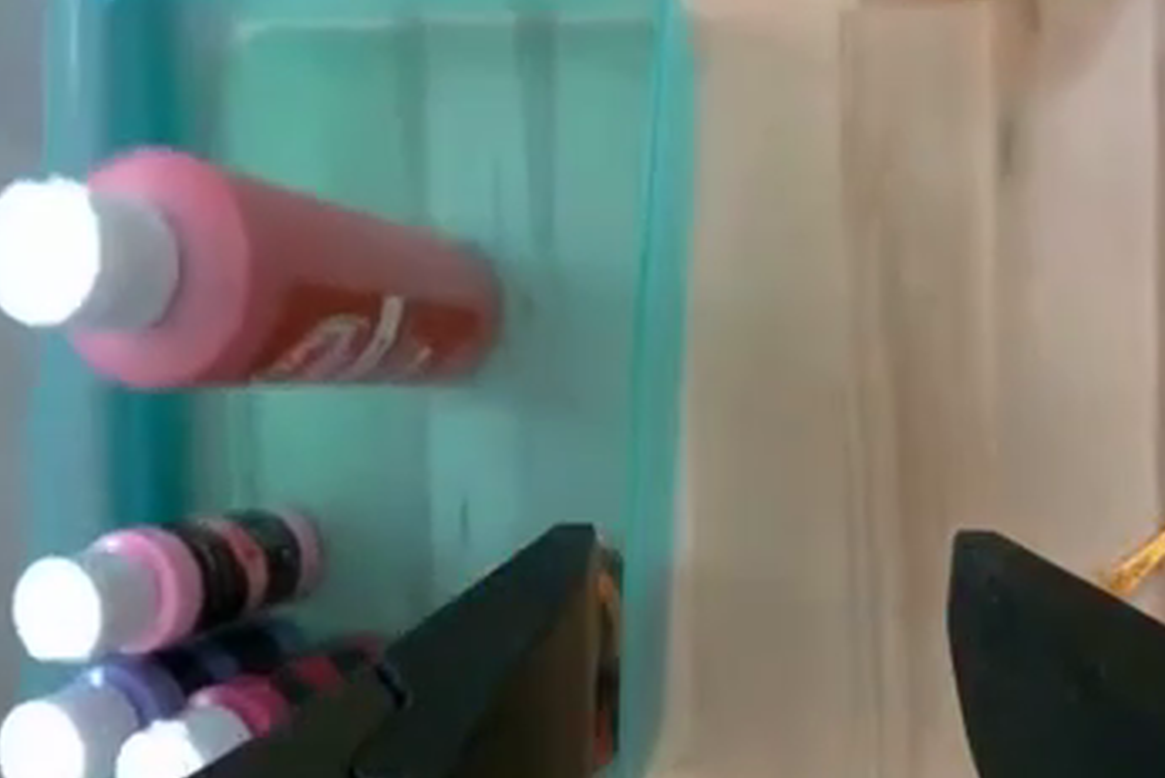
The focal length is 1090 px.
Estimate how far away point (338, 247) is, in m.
0.26
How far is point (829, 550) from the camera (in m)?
0.33
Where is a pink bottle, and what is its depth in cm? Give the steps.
Position in the image: (240, 298)
Edge pixels: (240, 176), (240, 385)
Size in the image = 385 - 176 = 209 px
True size: about 4.5 cm
Distance = focal length * true size / size in the image = 1090 * 4.5 / 209 = 23.5 cm
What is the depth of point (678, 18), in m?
0.33
